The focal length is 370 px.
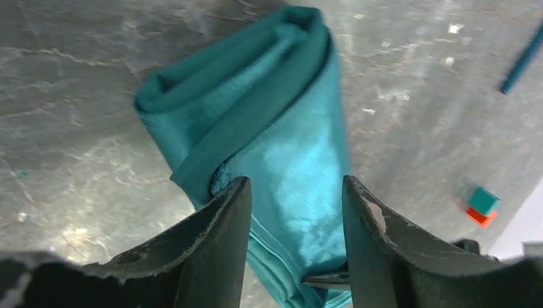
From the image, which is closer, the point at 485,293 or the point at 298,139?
the point at 485,293

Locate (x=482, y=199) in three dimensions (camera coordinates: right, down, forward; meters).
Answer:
(0.262, 0.056, 0.443)

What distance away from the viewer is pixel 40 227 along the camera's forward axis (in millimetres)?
142

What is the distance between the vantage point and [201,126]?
0.136 metres

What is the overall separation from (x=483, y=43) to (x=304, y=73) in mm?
186

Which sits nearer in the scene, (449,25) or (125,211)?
(125,211)

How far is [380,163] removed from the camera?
0.263 m

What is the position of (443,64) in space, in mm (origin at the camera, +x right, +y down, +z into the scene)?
(115, -60, 237)

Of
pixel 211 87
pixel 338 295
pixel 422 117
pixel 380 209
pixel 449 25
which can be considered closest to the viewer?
pixel 380 209

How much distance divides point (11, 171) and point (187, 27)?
7.3 cm

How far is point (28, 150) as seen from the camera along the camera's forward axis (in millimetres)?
124

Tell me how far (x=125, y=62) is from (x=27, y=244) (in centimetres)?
7.8

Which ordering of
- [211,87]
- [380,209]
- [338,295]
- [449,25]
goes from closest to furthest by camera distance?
[380,209] < [211,87] < [449,25] < [338,295]

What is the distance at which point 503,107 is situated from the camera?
0.347m

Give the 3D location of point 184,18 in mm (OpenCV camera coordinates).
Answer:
(-29, -46, 127)

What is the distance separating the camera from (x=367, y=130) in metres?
0.229

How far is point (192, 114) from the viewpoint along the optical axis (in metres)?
0.132

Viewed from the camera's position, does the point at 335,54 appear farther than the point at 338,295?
No

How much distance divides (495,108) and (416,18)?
19.6cm

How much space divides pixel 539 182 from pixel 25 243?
83.0 centimetres

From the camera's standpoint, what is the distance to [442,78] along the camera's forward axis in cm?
24.6

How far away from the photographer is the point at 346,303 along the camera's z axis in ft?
1.049

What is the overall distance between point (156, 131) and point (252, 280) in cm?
15.4
